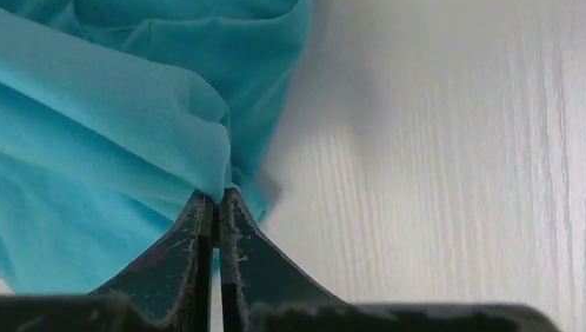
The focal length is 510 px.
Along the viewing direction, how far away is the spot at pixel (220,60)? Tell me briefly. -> From the viewpoint of this photo, the spot at pixel (220,60) is 23.1 centimeters away.
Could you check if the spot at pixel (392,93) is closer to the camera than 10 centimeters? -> No.
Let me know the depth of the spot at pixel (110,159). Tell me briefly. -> From the viewpoint of this photo, the spot at pixel (110,159) is 15.7 centimeters away.
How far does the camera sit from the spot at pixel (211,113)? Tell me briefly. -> The camera is separated from the spot at pixel (211,113) by 16.8 centimeters.
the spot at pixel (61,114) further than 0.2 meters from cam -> No.
